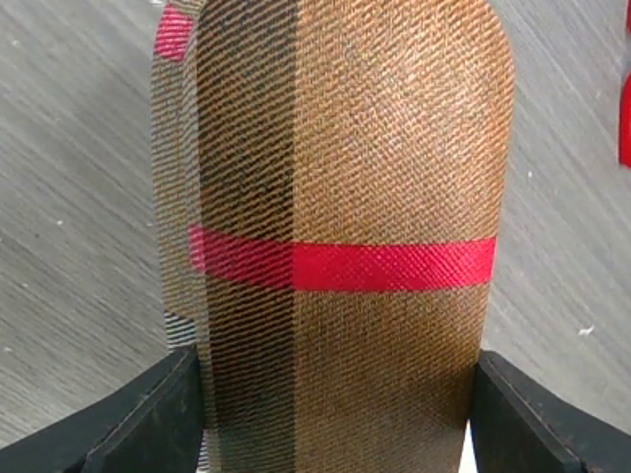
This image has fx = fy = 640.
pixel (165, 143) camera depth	12.7 cm
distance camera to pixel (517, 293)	34.9 cm
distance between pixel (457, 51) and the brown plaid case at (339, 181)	3.0 cm
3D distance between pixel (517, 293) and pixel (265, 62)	27.5 cm
